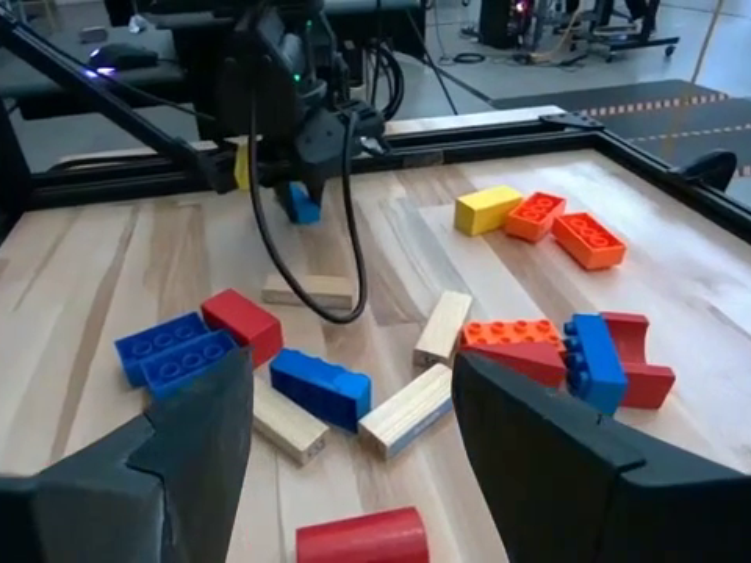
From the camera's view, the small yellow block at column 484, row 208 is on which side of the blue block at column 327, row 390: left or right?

right

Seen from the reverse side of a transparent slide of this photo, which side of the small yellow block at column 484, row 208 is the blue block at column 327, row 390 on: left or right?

right

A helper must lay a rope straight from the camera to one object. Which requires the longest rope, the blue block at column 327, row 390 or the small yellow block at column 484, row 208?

the small yellow block

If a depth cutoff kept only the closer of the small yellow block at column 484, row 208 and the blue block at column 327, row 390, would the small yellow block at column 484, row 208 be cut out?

yes

